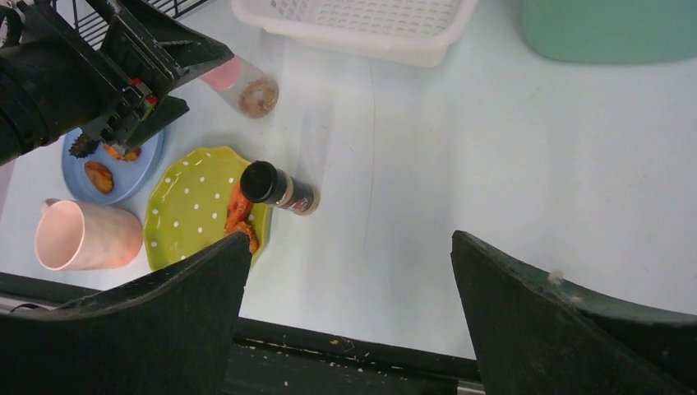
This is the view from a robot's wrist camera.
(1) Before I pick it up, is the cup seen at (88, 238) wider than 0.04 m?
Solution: yes
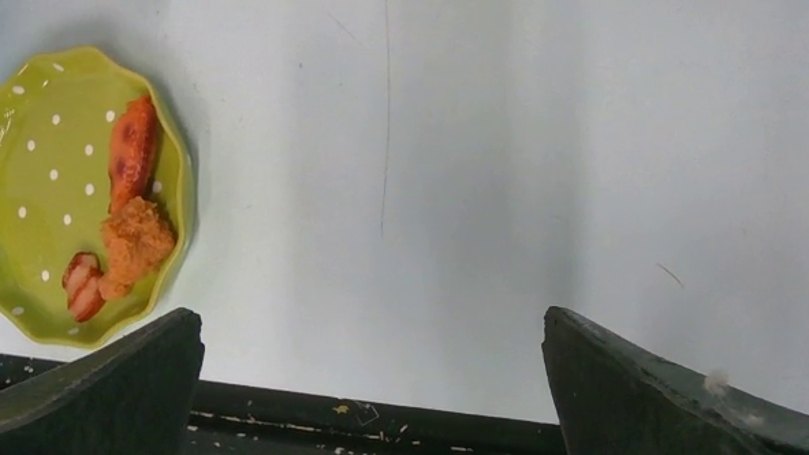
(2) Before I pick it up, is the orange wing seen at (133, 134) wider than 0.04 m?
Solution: no
